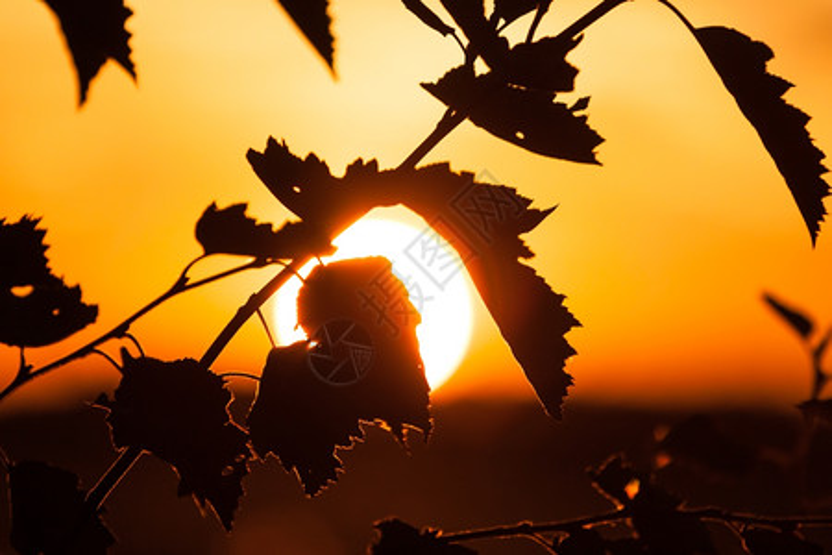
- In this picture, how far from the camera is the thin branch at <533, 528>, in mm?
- 310 millimetres
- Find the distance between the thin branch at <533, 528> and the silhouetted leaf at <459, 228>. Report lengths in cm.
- 6.0 centimetres
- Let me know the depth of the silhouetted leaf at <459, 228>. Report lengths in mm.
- 292 millimetres
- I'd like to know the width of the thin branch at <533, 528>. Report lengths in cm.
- 0.2 centimetres
